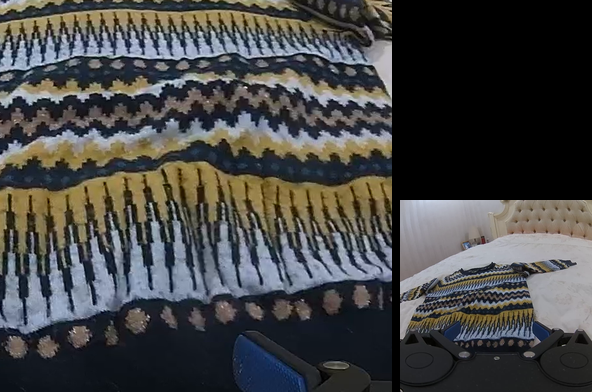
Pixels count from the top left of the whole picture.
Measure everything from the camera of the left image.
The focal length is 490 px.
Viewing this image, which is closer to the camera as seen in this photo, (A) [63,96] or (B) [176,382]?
(B) [176,382]

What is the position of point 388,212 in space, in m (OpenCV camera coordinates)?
(0.123, 0.009, 0.294)

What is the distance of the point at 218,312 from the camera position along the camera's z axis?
0.229 metres

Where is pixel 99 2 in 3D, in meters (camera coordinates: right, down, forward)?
(-0.081, -0.180, 0.421)

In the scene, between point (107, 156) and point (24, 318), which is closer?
point (24, 318)

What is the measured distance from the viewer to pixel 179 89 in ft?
1.055

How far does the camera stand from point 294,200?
291 millimetres

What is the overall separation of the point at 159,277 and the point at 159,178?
2.43 inches

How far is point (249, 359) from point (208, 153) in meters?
0.178

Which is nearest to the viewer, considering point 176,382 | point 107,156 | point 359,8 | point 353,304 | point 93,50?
point 176,382

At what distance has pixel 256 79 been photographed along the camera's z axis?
35.7 cm

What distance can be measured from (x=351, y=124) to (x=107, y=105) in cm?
17.4

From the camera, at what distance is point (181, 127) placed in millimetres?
311

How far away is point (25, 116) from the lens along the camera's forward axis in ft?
0.974

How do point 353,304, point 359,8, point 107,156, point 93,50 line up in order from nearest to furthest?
point 353,304 → point 107,156 → point 93,50 → point 359,8

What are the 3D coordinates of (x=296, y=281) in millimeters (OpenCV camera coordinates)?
(53, 43, 249)

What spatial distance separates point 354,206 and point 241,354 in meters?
0.185

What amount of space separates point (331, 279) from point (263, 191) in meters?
0.070

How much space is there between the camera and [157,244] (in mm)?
243

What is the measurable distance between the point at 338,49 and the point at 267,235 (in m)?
0.236

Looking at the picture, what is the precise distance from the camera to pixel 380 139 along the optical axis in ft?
1.113

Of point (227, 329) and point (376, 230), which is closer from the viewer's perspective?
point (227, 329)

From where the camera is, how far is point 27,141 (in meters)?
0.288
